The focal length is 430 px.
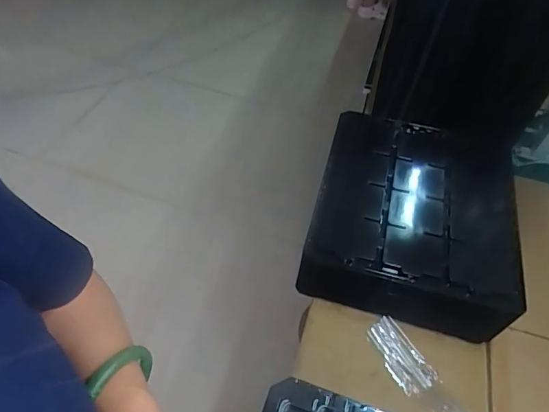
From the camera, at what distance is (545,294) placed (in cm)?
75.1

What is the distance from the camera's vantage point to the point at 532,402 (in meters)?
0.693

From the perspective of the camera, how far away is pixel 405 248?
2.244 ft

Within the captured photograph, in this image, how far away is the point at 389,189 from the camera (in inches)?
29.72

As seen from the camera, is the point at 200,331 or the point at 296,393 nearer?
the point at 296,393

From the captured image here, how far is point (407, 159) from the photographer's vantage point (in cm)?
78.1

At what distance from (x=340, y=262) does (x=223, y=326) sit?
1.137 feet

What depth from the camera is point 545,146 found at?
3.128 ft

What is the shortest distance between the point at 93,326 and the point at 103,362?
31mm

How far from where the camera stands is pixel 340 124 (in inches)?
34.05

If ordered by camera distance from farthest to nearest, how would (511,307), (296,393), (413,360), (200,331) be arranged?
(200,331)
(413,360)
(511,307)
(296,393)

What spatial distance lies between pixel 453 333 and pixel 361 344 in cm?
15.1

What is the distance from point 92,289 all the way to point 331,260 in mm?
378

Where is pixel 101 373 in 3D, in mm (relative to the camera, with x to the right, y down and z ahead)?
(-136, 132, 338)

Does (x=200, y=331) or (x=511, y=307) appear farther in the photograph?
(x=200, y=331)

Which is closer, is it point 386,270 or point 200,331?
point 386,270

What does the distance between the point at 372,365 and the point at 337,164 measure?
35.3 centimetres

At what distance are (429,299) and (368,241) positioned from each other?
126mm

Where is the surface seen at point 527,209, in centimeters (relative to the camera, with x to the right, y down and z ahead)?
(49.2, 0.6, 83.4)

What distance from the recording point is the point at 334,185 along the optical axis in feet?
2.534

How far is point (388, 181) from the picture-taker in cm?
76.5

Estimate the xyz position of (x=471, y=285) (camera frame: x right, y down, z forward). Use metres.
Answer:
(0.295, 0.119, 0.644)

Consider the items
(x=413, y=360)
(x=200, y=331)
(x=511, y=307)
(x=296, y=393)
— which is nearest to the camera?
(x=296, y=393)
